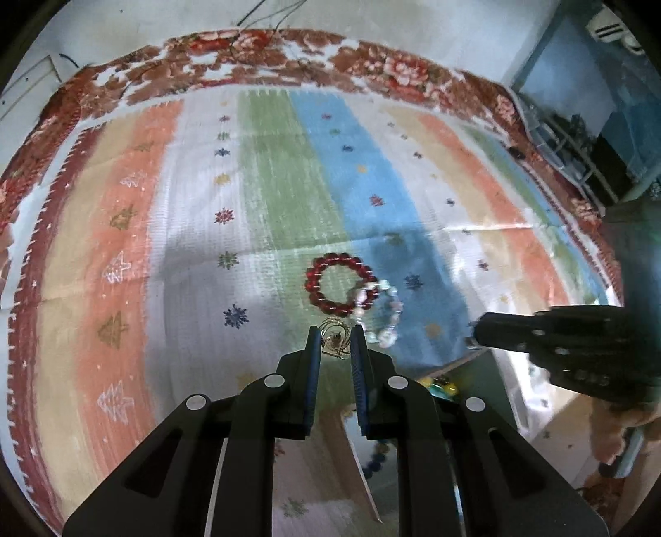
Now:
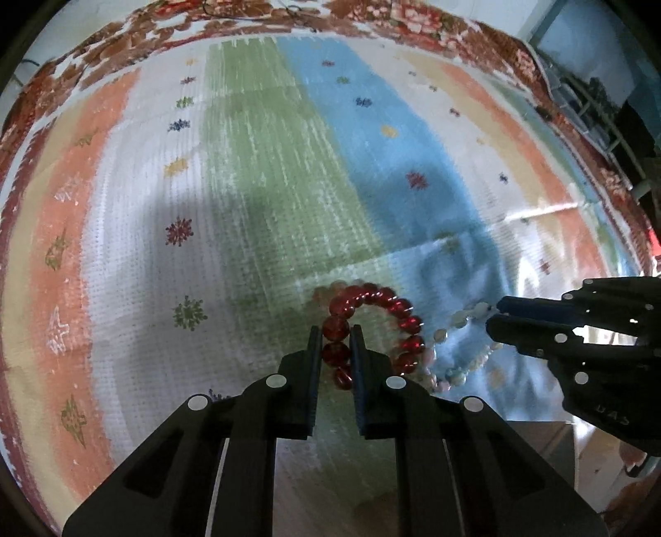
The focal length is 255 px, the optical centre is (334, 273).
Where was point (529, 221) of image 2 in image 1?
[471, 232]
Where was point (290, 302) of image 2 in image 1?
[289, 260]
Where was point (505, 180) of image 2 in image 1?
[451, 203]
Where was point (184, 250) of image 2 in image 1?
[227, 227]
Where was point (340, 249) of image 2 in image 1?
[322, 235]
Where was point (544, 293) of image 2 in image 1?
[481, 283]
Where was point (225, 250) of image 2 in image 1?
[253, 230]
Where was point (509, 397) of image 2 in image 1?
[447, 349]
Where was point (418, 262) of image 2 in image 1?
[371, 248]
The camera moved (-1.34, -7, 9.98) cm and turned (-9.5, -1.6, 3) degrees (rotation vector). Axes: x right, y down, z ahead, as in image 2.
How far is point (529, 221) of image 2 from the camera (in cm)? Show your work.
Match in image 1: (471, 232)
Lens distortion: too large to triangulate
Estimated depth ≈ 23.0 cm
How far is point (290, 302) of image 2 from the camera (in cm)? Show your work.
Match in image 1: (289, 260)
Lens distortion: small
With the camera's turn undone = (289, 260) rotated by (9.5, 1.6, -3) degrees = (294, 219)
Disparity in y = 219 - 302 = -83 px
Pixels from centre = 219 - 273 = -54 px
Depth = (focal length * move down - pixels from centre * move ahead) / disparity = (255 * (-7) - (-54) * 9.98) / (-83) = (-1785 - (-538.92)) / (-83) = -1246.08 / (-83) = 15.0 cm
